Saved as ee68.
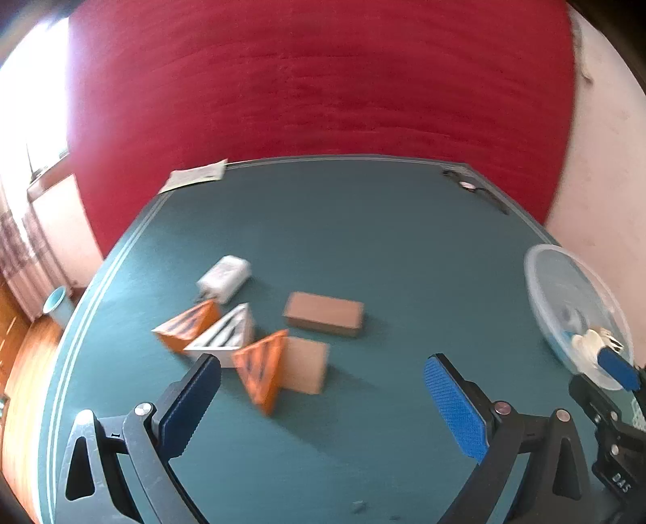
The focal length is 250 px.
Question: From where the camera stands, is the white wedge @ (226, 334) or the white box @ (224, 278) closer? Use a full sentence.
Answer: Checking the white wedge @ (226, 334) against the white box @ (224, 278), the one with less depth is the white wedge.

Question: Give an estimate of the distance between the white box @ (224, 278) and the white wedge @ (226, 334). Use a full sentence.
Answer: The segment joining the white box @ (224, 278) and the white wedge @ (226, 334) has a length of 6.9cm.

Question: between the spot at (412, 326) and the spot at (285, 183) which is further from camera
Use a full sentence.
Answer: Given the spot at (412, 326) and the spot at (285, 183), the farther one from the lens is the spot at (285, 183).

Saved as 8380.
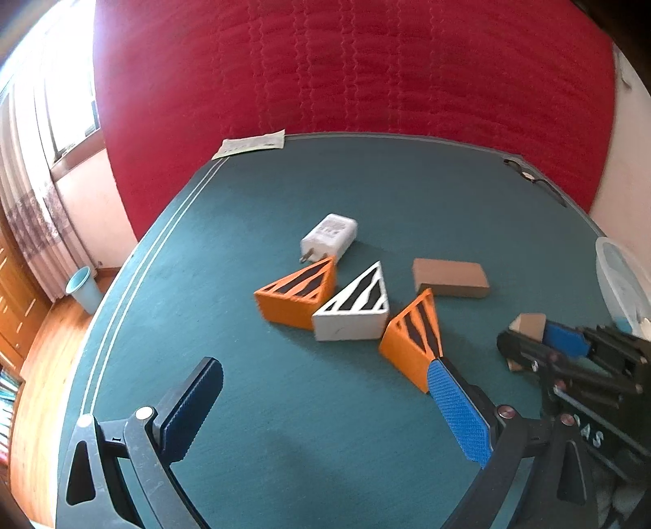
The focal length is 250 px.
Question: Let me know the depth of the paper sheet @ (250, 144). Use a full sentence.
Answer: From the lens, the paper sheet @ (250, 144) is about 42.7cm away.

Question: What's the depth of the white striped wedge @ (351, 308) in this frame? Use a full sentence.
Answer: Relative to the camera, the white striped wedge @ (351, 308) sits at a depth of 13.5cm.

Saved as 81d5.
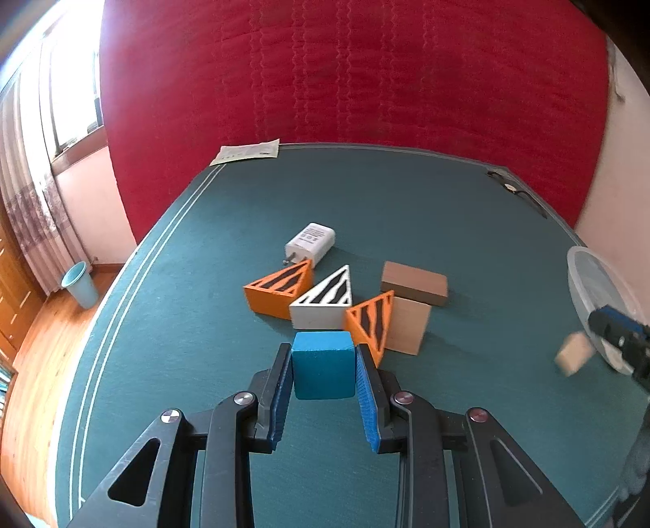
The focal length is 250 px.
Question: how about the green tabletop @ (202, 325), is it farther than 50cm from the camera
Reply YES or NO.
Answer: NO

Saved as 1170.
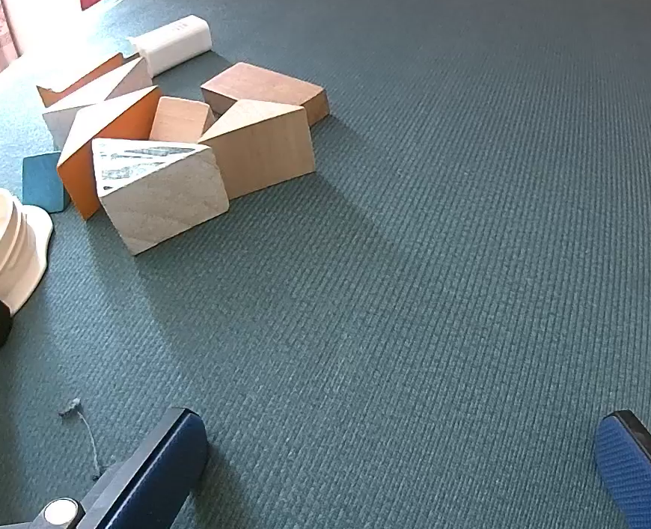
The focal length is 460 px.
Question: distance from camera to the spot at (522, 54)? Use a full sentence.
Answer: The photo places the spot at (522, 54) at a depth of 22.6cm.

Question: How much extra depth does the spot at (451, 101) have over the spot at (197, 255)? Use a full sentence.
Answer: Depth-wise, the spot at (451, 101) exceeds the spot at (197, 255) by 4.3cm.

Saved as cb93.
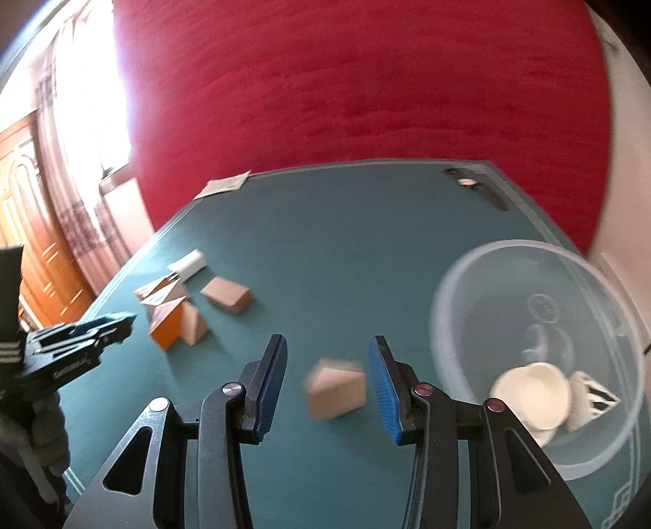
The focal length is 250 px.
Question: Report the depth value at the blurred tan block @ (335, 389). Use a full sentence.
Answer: The camera's distance to the blurred tan block @ (335, 389) comes out to 13.0cm.

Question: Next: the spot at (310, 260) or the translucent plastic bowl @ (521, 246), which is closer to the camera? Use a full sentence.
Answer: Between the spot at (310, 260) and the translucent plastic bowl @ (521, 246), the lens is nearest to the translucent plastic bowl @ (521, 246).

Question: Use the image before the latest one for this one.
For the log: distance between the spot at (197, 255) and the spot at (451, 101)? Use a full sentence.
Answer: Going straight from the spot at (197, 255) to the spot at (451, 101) covers 13.0cm.

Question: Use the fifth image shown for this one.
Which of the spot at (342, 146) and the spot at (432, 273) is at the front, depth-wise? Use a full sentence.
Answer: Of the two, the spot at (342, 146) and the spot at (432, 273), the one nearest the camera is the spot at (432, 273).

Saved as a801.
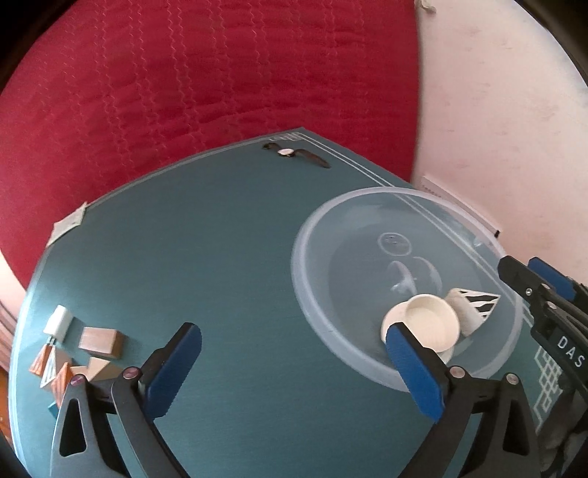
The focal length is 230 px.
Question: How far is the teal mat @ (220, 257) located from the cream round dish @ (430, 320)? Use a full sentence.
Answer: distance from the teal mat @ (220, 257) to the cream round dish @ (430, 320) is roughly 20.7cm

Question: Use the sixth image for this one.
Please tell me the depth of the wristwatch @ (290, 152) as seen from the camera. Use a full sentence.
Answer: The wristwatch @ (290, 152) sits 40.4cm from the camera.

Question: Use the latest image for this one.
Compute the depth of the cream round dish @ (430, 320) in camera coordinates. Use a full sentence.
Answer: The cream round dish @ (430, 320) is at a depth of 14.5cm.

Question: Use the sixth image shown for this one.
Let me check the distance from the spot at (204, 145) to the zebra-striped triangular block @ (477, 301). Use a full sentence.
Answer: A straight line from the spot at (204, 145) to the zebra-striped triangular block @ (477, 301) would be 60.7cm long.

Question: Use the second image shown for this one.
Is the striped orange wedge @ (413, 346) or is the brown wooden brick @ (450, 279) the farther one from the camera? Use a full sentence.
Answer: Ranking the striped orange wedge @ (413, 346) and the brown wooden brick @ (450, 279) by depth, the farther comes out as the brown wooden brick.

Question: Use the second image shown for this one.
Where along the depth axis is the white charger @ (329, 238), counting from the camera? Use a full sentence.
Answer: The estimated depth of the white charger @ (329, 238) from the camera is 18.9cm.

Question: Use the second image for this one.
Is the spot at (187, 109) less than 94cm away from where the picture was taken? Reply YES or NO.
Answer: YES

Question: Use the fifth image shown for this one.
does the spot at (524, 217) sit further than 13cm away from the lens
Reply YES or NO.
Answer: YES

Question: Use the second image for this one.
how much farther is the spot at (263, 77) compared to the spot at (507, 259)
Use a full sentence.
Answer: From the camera, the spot at (263, 77) is more distant than the spot at (507, 259) by 19.3cm.

